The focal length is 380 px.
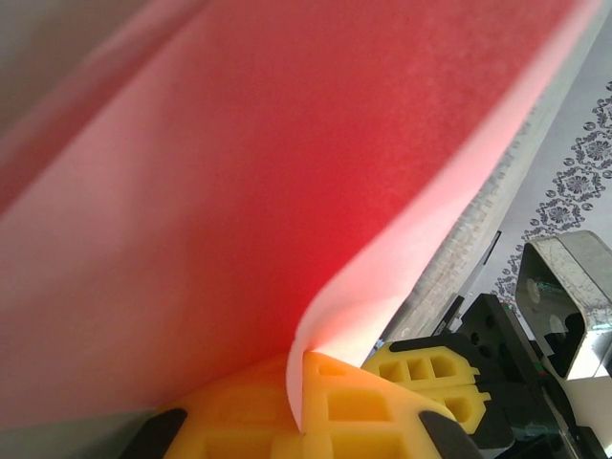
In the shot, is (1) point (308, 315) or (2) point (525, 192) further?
(2) point (525, 192)

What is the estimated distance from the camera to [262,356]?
82 mm

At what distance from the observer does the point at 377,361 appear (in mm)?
163

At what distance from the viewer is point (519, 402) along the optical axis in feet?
0.470

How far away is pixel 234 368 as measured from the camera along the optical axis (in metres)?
0.079

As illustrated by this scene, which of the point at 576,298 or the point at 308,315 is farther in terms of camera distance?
the point at 576,298

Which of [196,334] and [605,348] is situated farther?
[605,348]

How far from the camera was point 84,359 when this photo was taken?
2.39 inches

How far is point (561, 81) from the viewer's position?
378 mm

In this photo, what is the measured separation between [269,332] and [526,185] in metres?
0.713

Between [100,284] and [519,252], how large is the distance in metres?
0.796

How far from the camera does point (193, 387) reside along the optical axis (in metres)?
0.074

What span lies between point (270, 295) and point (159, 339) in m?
0.023

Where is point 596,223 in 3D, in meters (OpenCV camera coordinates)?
(0.492, -0.016, 0.617)

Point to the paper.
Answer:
(288,191)

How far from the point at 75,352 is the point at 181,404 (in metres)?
0.020

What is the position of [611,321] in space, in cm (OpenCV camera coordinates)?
(9.1, 2.6, 10.8)

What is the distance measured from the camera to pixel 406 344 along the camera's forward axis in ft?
0.555
